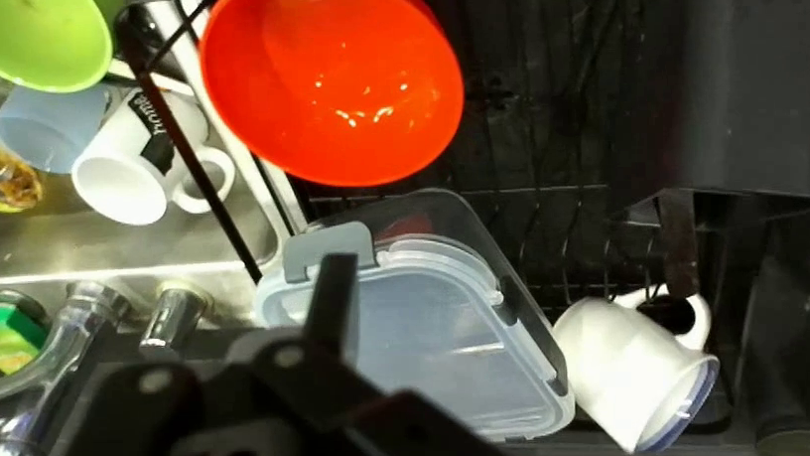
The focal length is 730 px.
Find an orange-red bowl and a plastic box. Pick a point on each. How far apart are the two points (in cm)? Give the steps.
Orange-red bowl: pixel (334, 86), depth ≈ 43.1 cm
Plastic box: pixel (453, 340), depth ≈ 41.8 cm
Offset in the image plane ≈ 16.4 cm
Depth offset = 43.1 - 41.8 = 1.3 cm
Straight-line distance = sqrt(offset in the image plane^2 + depth offset^2) = sqrt(16.4^2 + 1.3^2) = 16.5 cm
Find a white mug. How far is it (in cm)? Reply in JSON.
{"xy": [643, 370], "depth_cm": 48.9}
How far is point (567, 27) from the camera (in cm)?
41.9
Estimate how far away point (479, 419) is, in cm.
48.5
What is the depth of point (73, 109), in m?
0.688
